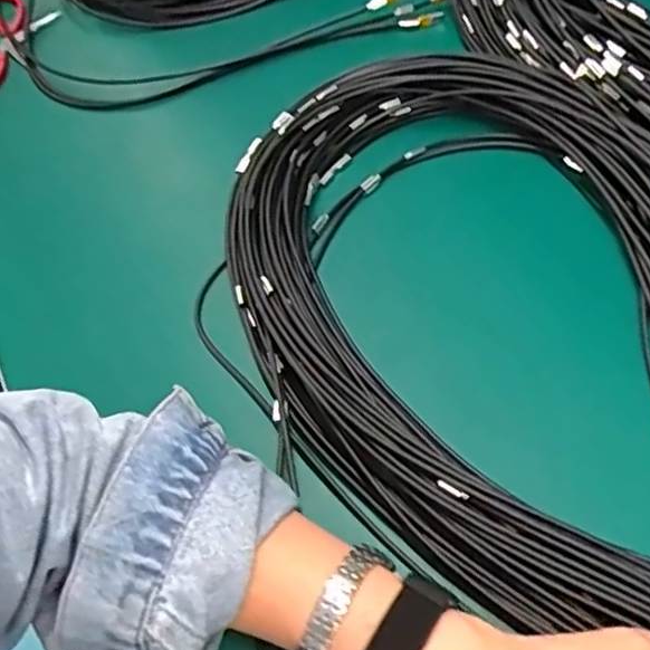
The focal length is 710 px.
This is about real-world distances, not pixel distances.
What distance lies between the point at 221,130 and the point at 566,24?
0.311 metres

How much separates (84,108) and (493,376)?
1.354ft

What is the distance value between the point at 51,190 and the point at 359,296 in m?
0.378

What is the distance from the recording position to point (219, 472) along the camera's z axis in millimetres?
331

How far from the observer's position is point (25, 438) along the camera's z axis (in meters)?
0.312

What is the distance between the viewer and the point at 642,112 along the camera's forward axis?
19.35 inches

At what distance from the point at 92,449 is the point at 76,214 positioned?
1.719 feet

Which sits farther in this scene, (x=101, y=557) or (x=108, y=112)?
(x=108, y=112)

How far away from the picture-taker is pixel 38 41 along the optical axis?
2.240ft

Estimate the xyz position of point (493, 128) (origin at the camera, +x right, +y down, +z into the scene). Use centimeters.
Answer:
(12.7, -14.7, 54.2)

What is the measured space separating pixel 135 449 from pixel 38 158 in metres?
0.484

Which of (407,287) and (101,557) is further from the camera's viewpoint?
(407,287)

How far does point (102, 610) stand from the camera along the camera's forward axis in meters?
0.294

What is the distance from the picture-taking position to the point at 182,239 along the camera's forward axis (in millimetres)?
814

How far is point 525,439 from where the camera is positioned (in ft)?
1.887

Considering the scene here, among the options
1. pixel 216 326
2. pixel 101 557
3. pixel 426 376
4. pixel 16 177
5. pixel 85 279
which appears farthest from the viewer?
pixel 85 279

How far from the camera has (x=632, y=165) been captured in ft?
1.539

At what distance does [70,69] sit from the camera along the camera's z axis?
636 millimetres

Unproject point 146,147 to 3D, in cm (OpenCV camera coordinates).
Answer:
(-16.7, -16.5, 68.2)

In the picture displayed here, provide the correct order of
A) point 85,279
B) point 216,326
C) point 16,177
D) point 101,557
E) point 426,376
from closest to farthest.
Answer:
point 101,557
point 216,326
point 426,376
point 16,177
point 85,279

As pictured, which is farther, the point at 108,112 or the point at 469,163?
the point at 108,112

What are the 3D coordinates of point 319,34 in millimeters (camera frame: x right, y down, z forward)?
(-4, -251, 631)

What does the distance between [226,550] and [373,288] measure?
0.303 meters
